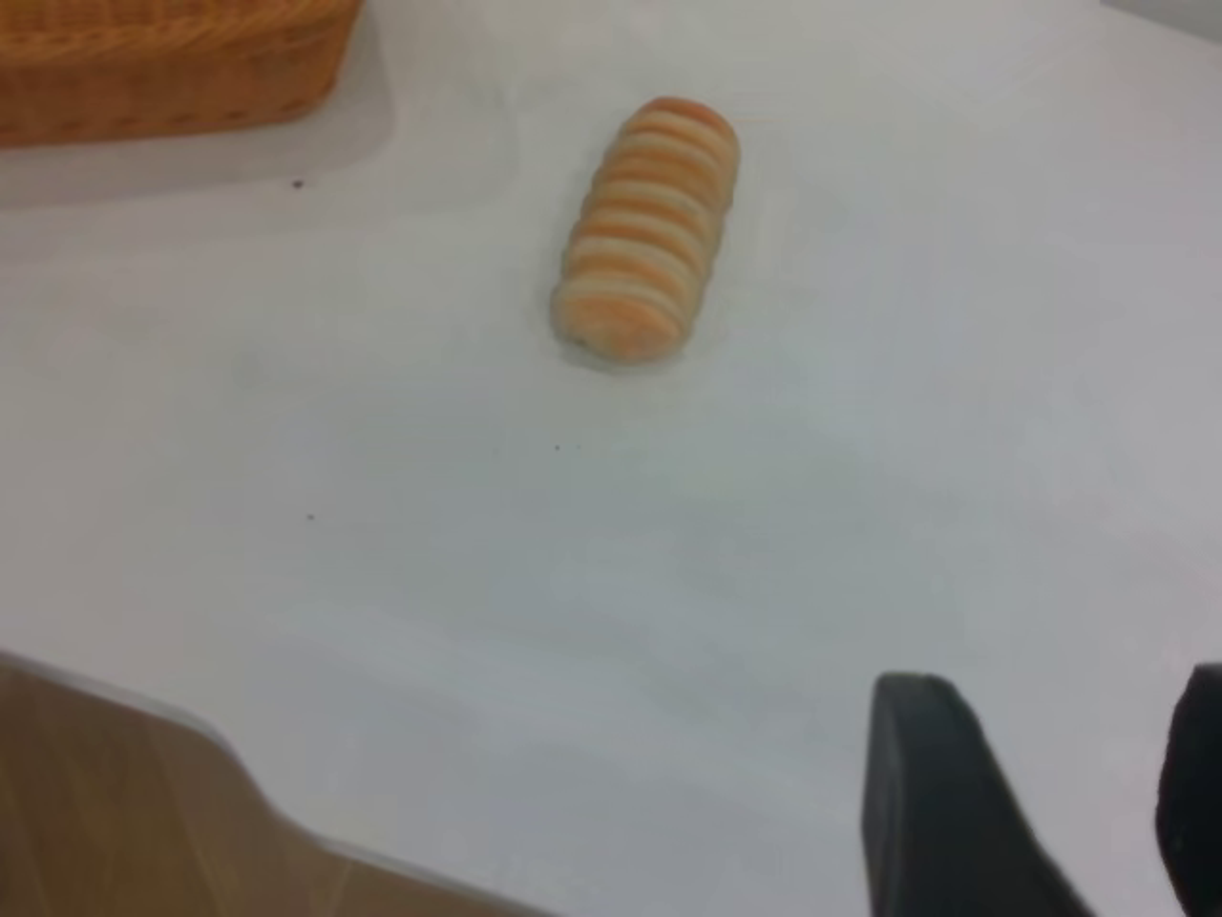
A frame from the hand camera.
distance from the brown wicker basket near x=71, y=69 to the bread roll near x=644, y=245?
My estimate is 24.1 cm.
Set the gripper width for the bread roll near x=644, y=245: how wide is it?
6.3 cm, roughly.
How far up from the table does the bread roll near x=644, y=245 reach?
I'd say 4.0 cm.
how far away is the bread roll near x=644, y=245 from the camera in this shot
Roughly 50.4 cm.
